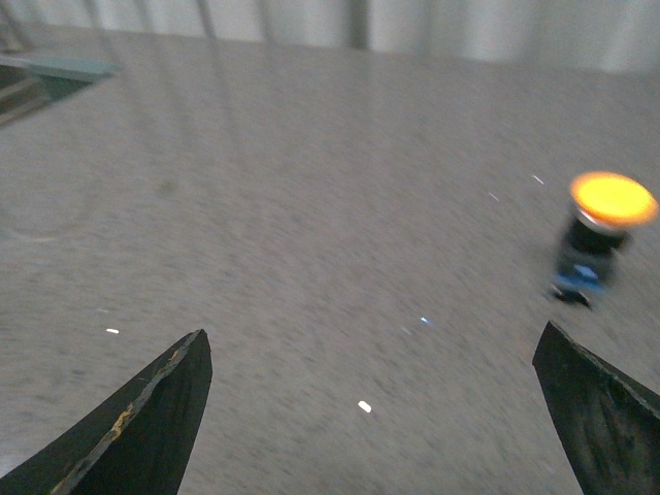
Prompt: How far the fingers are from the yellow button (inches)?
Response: It's 7.9 inches.

